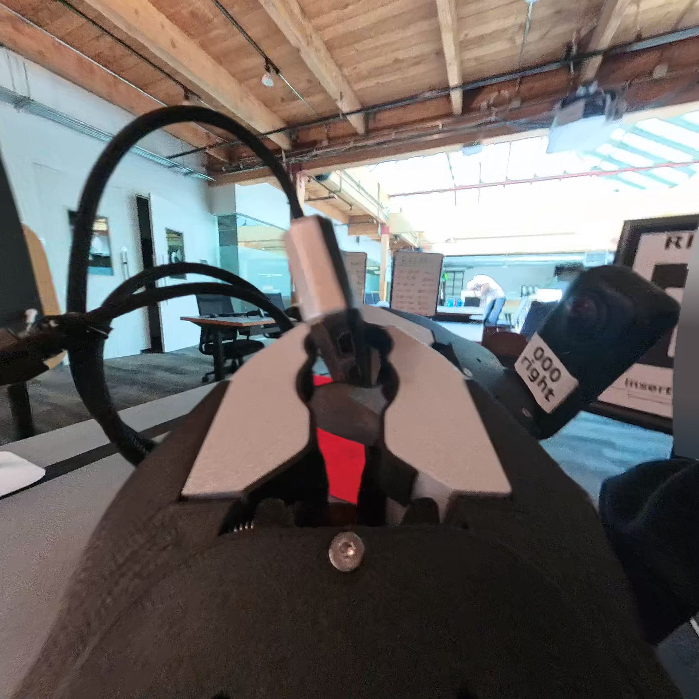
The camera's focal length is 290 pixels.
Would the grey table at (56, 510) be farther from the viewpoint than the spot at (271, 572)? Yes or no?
Yes.
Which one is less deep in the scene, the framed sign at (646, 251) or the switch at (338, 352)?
switch
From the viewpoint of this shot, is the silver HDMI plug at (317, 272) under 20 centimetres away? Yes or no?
Yes.
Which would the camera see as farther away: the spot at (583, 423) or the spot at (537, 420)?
spot at (583, 423)
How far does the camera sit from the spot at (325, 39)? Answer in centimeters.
290.4
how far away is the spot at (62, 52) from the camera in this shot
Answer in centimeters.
303.9
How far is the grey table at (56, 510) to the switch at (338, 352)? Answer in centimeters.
47.6
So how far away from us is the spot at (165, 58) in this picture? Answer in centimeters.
282.3
